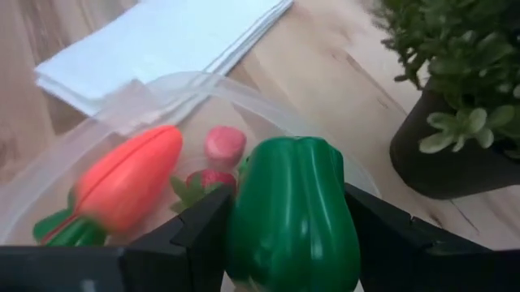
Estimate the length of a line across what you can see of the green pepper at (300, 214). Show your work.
Physical span ≈ 3.7 cm
Edges: (231, 214), (350, 214)
Apparent span = 350 - 231 = 119 px
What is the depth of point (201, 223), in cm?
7.0
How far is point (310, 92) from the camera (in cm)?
23.3
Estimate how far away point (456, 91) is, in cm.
9.8
